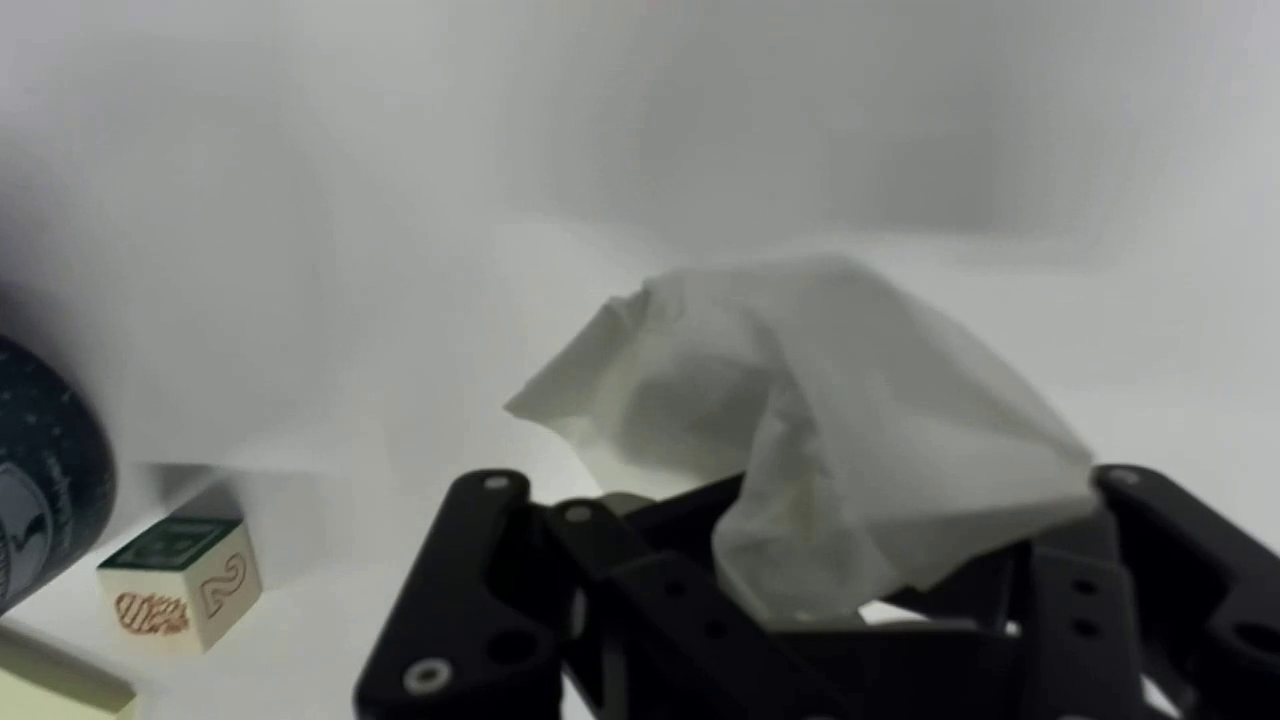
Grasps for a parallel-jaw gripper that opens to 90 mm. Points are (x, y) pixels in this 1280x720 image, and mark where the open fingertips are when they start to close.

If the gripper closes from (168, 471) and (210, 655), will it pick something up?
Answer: Yes

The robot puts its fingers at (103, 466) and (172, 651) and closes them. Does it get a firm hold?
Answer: No

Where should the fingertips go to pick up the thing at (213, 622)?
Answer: [[206, 488], [233, 647]]

